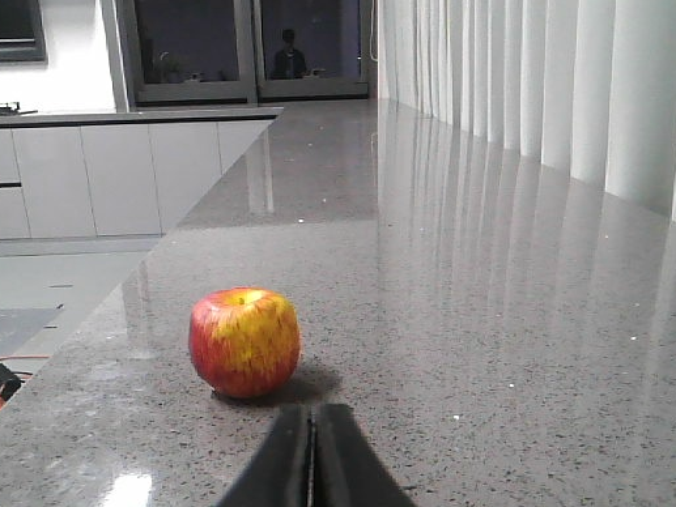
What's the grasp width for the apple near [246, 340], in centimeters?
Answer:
Around 7.1 cm.
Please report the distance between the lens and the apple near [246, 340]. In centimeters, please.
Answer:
Around 39.3 cm.
